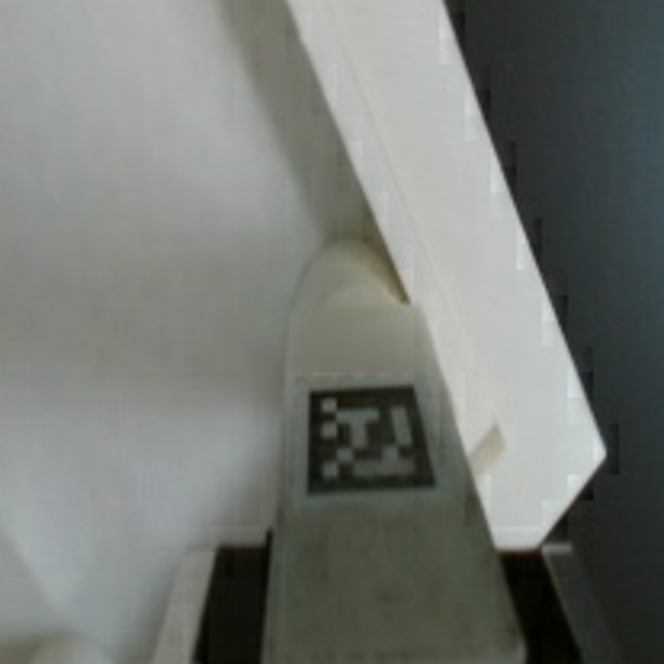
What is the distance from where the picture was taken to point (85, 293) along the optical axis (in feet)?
0.472

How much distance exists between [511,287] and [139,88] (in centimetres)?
9.9

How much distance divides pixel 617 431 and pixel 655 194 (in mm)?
43

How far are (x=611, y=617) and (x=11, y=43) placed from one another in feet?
0.685

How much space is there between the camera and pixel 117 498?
0.156 metres

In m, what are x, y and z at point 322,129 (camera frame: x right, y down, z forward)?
(-0.003, -0.031, 0.138)

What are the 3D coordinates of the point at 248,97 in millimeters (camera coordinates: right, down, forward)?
(-22, -35, 136)

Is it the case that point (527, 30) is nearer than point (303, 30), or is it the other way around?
point (303, 30)

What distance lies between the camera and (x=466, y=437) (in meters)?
0.128

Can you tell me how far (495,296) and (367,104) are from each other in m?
0.041

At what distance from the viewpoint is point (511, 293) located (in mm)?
122

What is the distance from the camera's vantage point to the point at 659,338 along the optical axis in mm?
157

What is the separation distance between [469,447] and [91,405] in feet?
0.353

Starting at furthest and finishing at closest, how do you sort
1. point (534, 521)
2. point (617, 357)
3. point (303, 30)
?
point (617, 357) > point (534, 521) > point (303, 30)

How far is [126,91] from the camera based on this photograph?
0.134 metres

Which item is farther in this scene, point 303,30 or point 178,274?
point 178,274

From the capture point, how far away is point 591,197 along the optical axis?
0.147 meters

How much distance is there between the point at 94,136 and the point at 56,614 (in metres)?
0.087

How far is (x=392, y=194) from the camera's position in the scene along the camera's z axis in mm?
116

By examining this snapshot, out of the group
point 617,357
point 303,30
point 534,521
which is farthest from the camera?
point 617,357

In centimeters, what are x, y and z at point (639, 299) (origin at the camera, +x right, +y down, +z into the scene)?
(9.4, -0.6, 15.4)

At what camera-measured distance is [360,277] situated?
12.7cm

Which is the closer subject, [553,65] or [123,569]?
[553,65]
